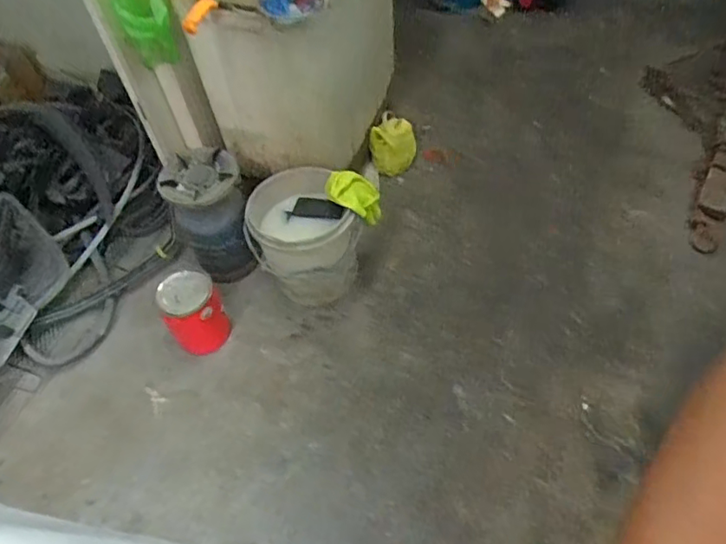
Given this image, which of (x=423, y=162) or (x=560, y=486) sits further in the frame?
(x=423, y=162)

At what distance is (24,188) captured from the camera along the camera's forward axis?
1.735 m

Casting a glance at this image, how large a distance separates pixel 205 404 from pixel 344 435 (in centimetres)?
38.5

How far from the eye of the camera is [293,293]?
1600 millimetres

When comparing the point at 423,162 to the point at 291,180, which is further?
the point at 423,162

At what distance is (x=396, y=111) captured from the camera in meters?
2.062

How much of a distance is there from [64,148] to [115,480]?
3.413 feet

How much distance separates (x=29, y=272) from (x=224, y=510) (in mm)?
973

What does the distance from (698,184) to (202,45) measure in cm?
140.7

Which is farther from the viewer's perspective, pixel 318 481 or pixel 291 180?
pixel 291 180

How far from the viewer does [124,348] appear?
164.7 centimetres

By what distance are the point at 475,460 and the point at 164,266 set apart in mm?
1014

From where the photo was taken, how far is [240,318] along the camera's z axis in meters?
1.671

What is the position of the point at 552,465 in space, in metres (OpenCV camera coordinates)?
(0.439, 0.449, 1.344)

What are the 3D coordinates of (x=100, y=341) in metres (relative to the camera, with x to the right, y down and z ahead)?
(-0.745, 0.198, 1.643)

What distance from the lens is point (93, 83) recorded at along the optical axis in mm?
2234

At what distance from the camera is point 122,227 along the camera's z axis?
180.4 centimetres

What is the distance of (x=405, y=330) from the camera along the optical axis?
164.5 cm

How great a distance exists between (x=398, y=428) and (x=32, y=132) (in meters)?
1.471

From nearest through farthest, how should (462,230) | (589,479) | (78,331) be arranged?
(589,479)
(78,331)
(462,230)

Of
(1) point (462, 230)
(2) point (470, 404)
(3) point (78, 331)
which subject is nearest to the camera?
(2) point (470, 404)

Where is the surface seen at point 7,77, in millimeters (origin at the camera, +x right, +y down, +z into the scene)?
(-1415, -774, 2306)

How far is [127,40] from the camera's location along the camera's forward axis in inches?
55.18
